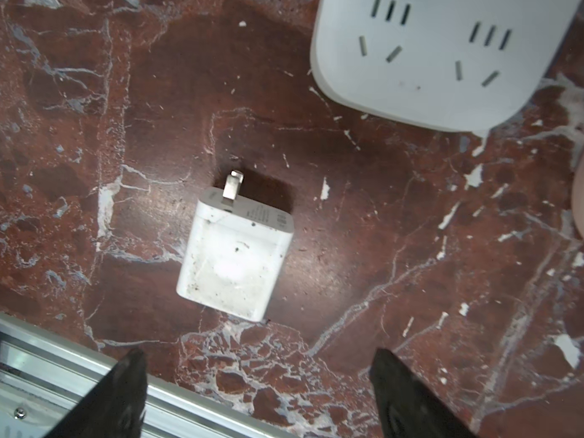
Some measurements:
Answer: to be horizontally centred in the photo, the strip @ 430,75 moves left.
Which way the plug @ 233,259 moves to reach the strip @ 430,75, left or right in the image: right.
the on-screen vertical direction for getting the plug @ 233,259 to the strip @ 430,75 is up
